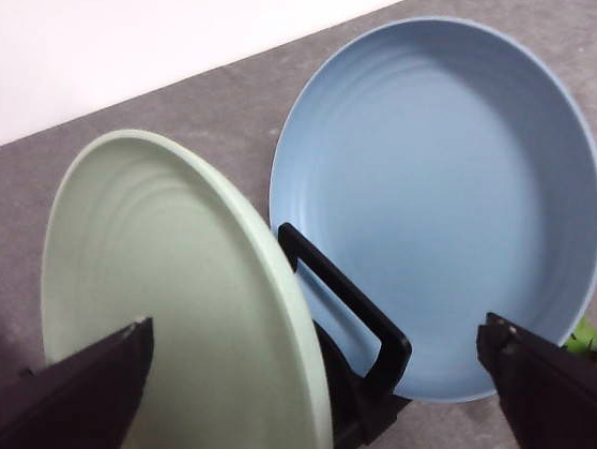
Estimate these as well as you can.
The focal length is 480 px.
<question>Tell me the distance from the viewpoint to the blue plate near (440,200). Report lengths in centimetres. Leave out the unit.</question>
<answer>26.2</answer>
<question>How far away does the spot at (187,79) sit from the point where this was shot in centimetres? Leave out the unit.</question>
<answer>56.2</answer>
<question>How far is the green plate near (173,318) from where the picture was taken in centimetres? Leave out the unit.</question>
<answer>20.8</answer>
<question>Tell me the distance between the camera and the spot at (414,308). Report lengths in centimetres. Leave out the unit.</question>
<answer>27.2</answer>
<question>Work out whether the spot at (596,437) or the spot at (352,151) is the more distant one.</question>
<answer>spot at (352,151)</answer>
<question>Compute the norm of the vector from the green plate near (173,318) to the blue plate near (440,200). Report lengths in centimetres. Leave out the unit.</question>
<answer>15.0</answer>
